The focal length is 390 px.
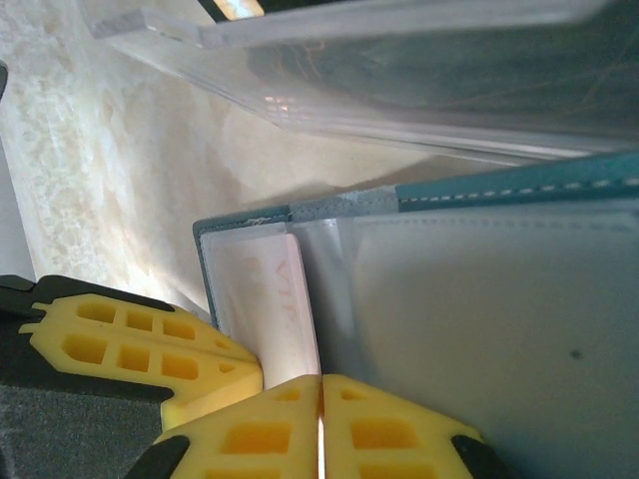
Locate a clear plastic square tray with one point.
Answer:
(399,81)

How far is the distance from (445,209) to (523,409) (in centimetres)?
3.4

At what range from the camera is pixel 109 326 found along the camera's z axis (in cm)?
10.8

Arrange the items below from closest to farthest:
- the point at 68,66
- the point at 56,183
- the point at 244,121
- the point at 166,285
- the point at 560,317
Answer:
1. the point at 560,317
2. the point at 244,121
3. the point at 166,285
4. the point at 68,66
5. the point at 56,183

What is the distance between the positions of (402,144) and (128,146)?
15.3 centimetres

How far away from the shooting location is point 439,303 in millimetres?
70

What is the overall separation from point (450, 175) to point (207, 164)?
0.092 meters

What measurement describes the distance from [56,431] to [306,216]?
0.239 feet

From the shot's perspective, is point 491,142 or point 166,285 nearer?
point 491,142

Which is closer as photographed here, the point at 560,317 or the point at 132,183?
the point at 560,317

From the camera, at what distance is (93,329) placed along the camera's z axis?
10.4cm

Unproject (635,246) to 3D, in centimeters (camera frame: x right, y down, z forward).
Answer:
(3.7, 0.0, 4.6)

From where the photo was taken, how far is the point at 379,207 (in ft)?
0.261

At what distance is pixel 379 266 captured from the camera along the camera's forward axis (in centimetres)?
8.1

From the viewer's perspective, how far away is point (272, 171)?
114 millimetres

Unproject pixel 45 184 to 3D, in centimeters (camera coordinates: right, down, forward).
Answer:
(-23.7, -5.2, 33.6)

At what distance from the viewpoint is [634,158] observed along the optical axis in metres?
0.046

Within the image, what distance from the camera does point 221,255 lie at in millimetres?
129
